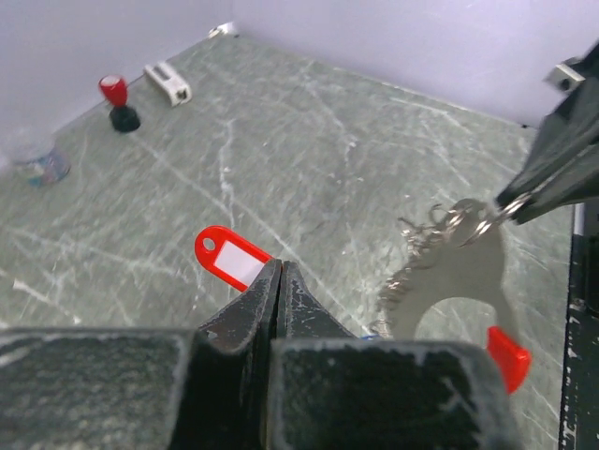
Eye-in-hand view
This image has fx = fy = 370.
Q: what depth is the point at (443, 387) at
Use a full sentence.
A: From where the picture was taken, the point at (443, 387) is about 3.2 cm away.
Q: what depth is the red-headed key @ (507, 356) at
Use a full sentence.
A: From where the picture was taken, the red-headed key @ (507, 356) is about 15.1 cm away.
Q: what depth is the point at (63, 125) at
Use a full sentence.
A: From where the picture was taken, the point at (63, 125) is about 55.7 cm away.
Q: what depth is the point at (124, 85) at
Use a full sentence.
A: From where the picture was taken, the point at (124, 85) is about 51.2 cm away.
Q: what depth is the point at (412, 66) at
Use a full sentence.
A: From where the picture was taken, the point at (412, 66) is about 69.1 cm away.
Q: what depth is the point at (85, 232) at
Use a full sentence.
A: From where the picture was taken, the point at (85, 232) is about 43.4 cm away.
